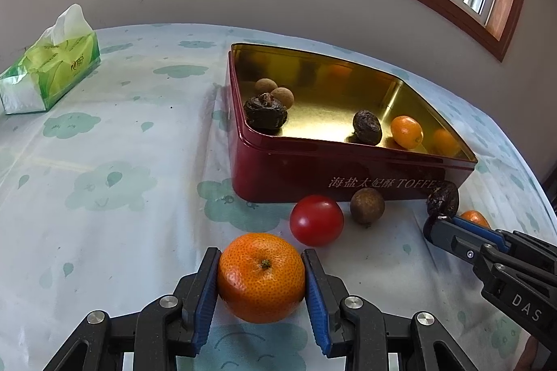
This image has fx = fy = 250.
Q1. Would the test x > width / 2 evaluate to true for the dark wrinkled fruit at <367, 128>?
A1. yes

Q2. If a robot cleared objects in order of distance from the camera, farthest first, would the green tissue pack be cleared before the orange at <262, 276>?
A2. yes

Q3. Which sideways nudge to the green tissue pack is the risky one with the orange at <262, 276> nearby, right or left from the camera's view?
A3. right

Q4. The green tissue pack would fall on which page of a book spread, right or left, if the image is printed as-is?
A4. left

Q5. If the robot clears objects from right to left in the image, which does it pick first, the dark wrinkled fruit at <367, 128> or the orange at <262, 276>?
A5. the dark wrinkled fruit

Q6. In a depth map coloured red for near and blue for far, would the dark wrinkled fruit at <367, 128> be redder than the orange at <262, 276>?
A6. no

